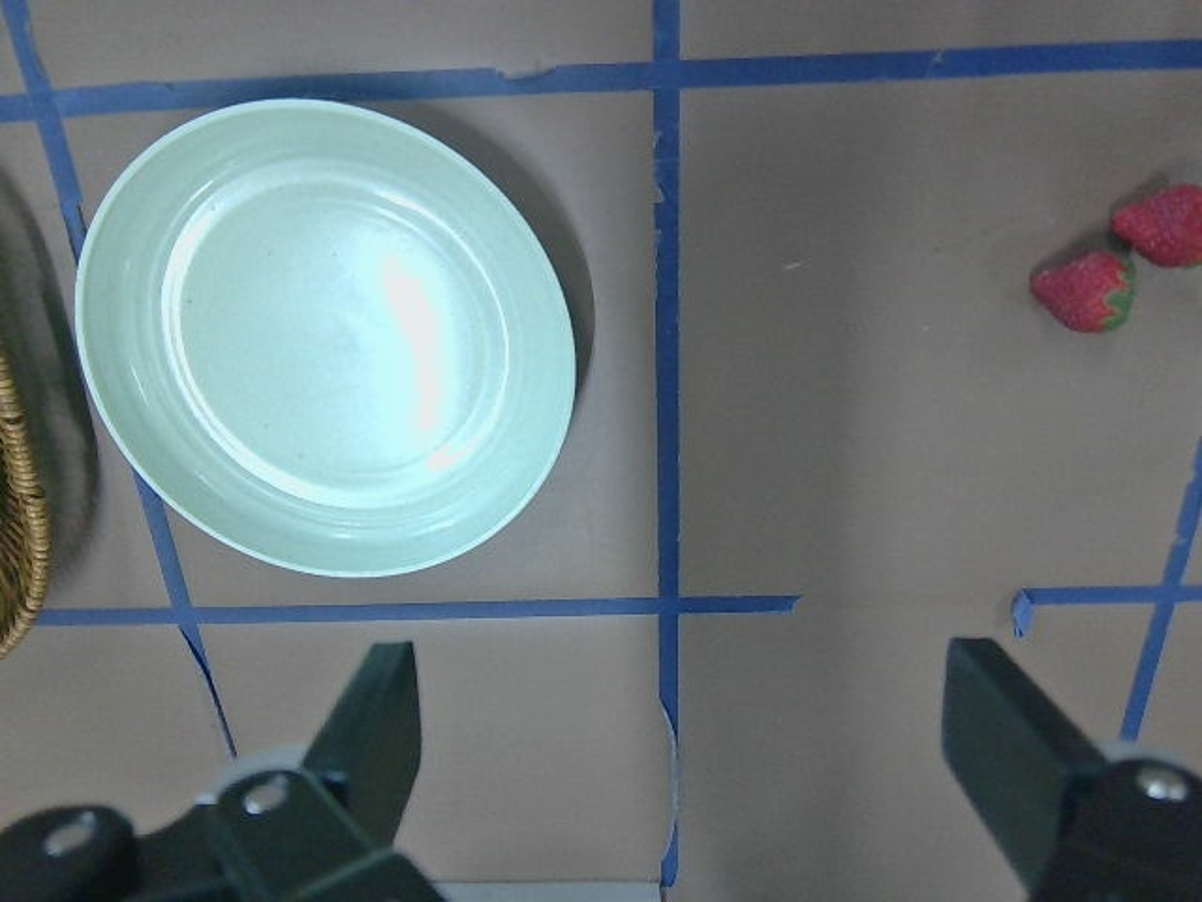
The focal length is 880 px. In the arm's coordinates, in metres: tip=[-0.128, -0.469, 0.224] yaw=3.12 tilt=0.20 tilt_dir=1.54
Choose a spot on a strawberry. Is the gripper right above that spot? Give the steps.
Strawberry: pixel (1086, 292)
Spot straight below the gripper: (655, 328)
Error right in the image ~ 0.163 m
Error up in the image ~ 0.020 m
Image right, in the arm's axes = (cos(yaw), sin(yaw)) = (cos(3.12), sin(3.12)) = (-1.000, 0.022)
Image up, in the arm's axes = (-sin(yaw), cos(yaw)) = (-0.022, -1.000)
Move = error right * image right + error up * image up = 0.163 * (-1.000, 0.022) + 0.020 * (-0.022, -1.000) = (-0.163, -0.016) m
Goal = tip + move = (-0.128, -0.469) + (-0.163, -0.016) = (-0.291, -0.485) m
Distance to move = sqrt((-0.163)**2 + (-0.016)**2) = 0.164 m
Lined up (within 0.02 m)? 0.164 >= 0.02, so no
